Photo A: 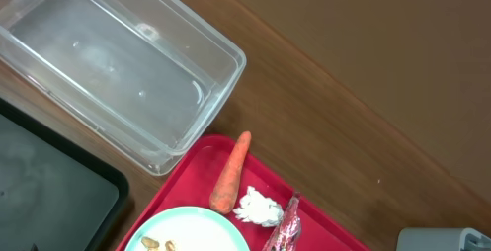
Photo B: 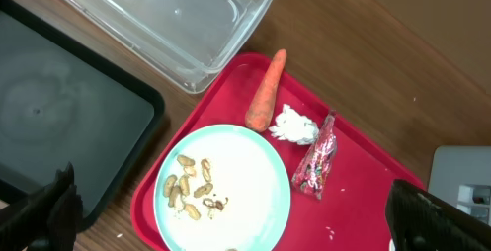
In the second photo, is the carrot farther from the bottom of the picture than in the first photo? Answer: yes
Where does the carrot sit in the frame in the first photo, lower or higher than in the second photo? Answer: lower
